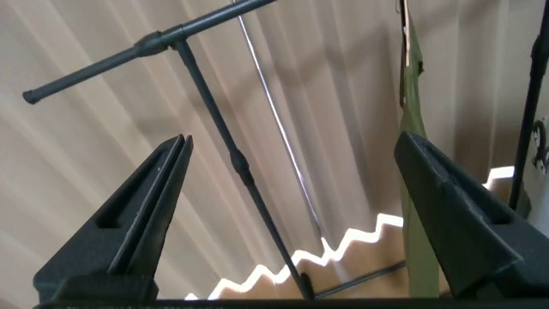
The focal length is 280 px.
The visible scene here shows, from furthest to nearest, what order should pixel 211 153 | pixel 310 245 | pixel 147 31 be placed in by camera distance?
pixel 310 245
pixel 211 153
pixel 147 31

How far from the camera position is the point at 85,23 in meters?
0.614

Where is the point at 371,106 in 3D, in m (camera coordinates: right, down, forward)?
(0.317, -0.150, 0.875)

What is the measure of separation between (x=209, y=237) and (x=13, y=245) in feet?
2.090

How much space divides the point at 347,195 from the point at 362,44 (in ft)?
1.752

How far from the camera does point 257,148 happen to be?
0.869 m

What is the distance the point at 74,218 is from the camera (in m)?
0.909

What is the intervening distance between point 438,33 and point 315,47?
0.370 metres

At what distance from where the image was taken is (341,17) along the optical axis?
0.708m

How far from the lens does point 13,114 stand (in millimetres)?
696

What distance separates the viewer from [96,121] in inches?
29.27

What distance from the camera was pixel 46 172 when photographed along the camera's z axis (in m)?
0.800

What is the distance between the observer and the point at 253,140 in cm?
85.1

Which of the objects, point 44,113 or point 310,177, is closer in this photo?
point 44,113

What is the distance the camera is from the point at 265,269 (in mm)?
1201

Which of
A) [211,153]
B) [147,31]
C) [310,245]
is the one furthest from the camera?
[310,245]

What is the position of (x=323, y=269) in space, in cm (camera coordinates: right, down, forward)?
(22.6, 48.9, 118.1)

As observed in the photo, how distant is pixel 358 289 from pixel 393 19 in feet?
3.329

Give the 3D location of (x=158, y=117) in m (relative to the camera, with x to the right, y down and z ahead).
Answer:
(-0.305, -0.100, 0.762)

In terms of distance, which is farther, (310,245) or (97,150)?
(310,245)

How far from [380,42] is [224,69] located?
437 mm

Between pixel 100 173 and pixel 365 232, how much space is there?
100.0 cm

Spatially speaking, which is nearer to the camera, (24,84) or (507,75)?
(24,84)
